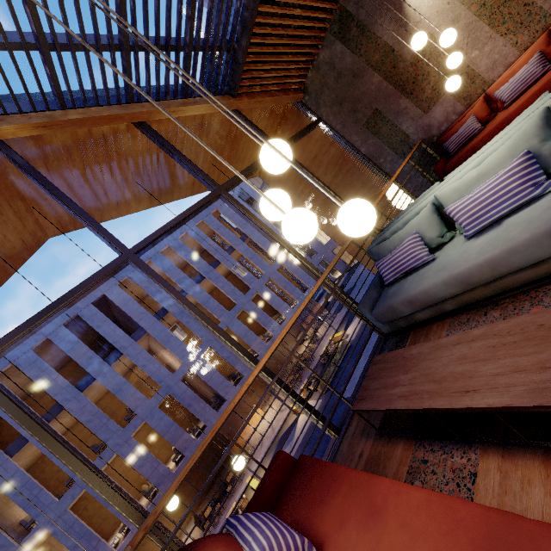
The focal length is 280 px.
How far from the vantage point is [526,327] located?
1.55 m

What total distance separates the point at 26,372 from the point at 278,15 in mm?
21065

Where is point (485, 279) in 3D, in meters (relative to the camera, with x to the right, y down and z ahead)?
(1.67, 0.03, 2.18)

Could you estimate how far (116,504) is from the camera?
110 inches

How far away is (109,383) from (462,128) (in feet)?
68.1

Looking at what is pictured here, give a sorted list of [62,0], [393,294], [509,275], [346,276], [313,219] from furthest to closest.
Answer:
[346,276], [62,0], [393,294], [509,275], [313,219]

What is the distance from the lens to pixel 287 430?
60.4 ft

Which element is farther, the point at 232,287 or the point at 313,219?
the point at 232,287

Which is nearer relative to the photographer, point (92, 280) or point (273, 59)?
point (92, 280)

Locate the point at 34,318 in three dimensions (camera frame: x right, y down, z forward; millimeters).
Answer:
(-2805, 507, 3211)

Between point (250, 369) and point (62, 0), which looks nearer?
point (62, 0)

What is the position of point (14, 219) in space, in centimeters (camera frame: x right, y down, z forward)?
(-498, -108, 525)

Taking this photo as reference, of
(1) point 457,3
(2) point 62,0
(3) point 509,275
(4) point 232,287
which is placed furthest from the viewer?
(4) point 232,287

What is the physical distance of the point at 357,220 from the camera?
4.40ft

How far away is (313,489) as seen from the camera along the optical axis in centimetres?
184

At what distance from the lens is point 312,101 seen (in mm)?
7062

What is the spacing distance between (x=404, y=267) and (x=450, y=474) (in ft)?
6.34

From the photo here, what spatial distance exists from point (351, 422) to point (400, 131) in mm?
6371

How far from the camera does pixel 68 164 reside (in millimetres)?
5223

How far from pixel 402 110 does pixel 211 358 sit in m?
25.3

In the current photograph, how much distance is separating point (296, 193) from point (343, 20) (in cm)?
442

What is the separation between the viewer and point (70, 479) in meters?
15.4

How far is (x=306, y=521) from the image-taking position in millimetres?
1688
